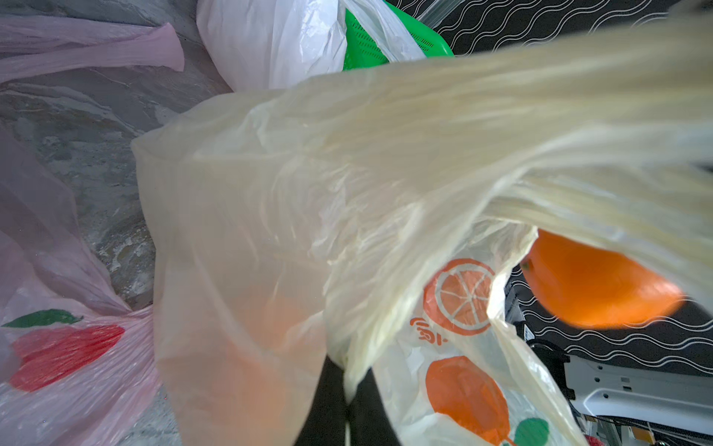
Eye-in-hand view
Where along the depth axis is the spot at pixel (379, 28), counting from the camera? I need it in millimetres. about 246 millimetres
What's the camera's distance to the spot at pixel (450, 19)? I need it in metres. about 0.695 metres
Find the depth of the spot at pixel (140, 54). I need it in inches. about 10.0 inches
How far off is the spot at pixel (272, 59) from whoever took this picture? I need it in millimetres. about 220 millimetres
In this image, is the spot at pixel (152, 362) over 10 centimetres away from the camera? yep
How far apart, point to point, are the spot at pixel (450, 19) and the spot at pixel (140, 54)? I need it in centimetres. about 74.9 centimetres
